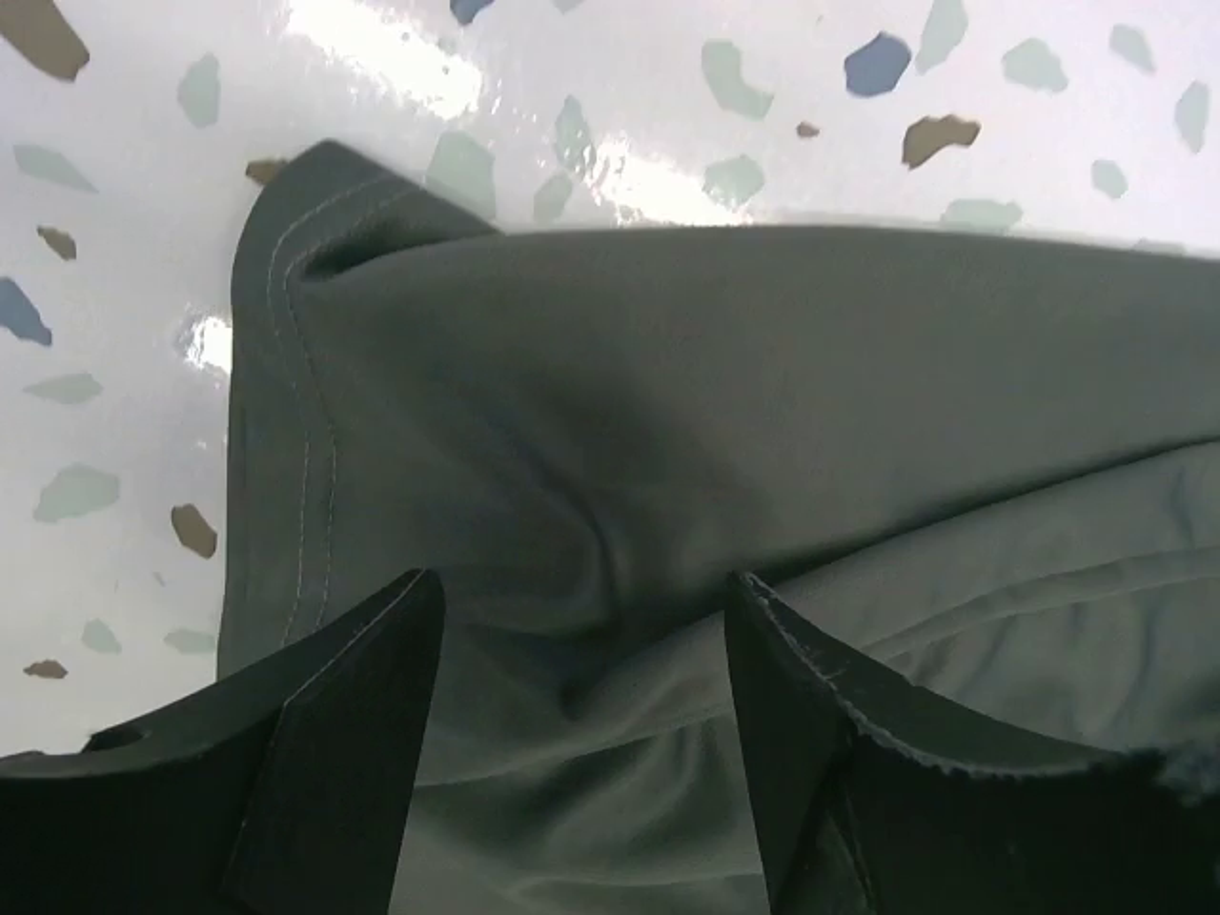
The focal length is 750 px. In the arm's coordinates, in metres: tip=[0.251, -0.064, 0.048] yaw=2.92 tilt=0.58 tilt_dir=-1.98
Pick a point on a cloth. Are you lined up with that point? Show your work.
Cloth: pixel (630, 479)
Spot straight below the gripper: (568, 524)
Offset right in the picture ≈ 0.015 m
Offset up in the picture ≈ 0.011 m
Picture right, in the arm's axes = (cos(yaw), sin(yaw)) = (cos(2.92), sin(2.92)) = (-0.976, 0.220)
Picture up, in the arm's axes = (-sin(yaw), cos(yaw)) = (-0.220, -0.976)
Move = offset right × picture right + offset up × picture up = 0.015 × (-0.976, 0.220) + 0.011 × (-0.220, -0.976) = (-0.017, -0.007) m
Target = tip + move = (0.251, -0.064) + (-0.017, -0.007) = (0.234, -0.071) m
Distance to move = √((-0.017)² + (-0.007)²) = 0.018 m
Lined up (within 0.02 m)? 0.018 < 0.02, so yes
